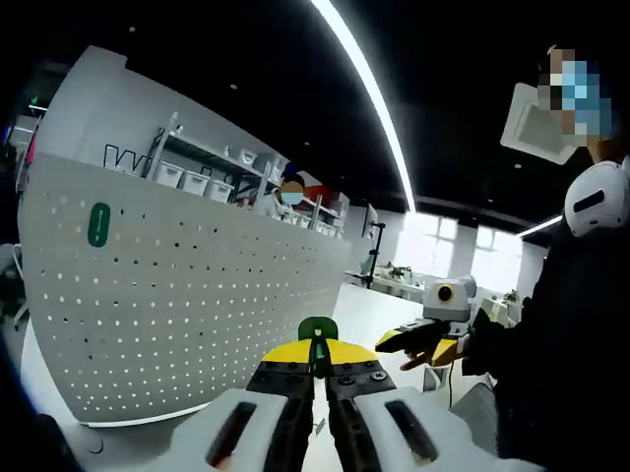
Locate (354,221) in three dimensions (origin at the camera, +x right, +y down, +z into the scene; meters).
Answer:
(1.033, -0.555, 5.572)

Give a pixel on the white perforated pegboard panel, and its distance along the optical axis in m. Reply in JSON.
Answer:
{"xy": [187, 316], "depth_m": 0.230}

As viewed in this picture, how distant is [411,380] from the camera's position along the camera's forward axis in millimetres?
498

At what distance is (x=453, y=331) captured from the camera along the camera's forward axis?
21.9cm

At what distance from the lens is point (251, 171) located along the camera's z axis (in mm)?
2550

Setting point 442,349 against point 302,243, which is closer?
point 442,349

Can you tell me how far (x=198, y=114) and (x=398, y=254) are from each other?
5209 millimetres

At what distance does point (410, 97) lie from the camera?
1.625 m

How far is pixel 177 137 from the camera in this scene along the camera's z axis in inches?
61.39

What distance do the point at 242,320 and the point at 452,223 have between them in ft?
18.166

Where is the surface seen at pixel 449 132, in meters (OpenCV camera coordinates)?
(1.633, -1.355, 1.917)

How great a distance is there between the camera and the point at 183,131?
200.9cm

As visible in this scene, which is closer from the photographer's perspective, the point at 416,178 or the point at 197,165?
the point at 197,165

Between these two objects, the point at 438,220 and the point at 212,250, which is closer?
the point at 212,250

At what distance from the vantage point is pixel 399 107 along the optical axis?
73.02 inches

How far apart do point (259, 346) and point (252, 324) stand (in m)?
0.064

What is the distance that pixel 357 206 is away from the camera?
5.552 meters

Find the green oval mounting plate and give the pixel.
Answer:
[98,224]

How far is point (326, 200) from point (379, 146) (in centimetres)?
234.4
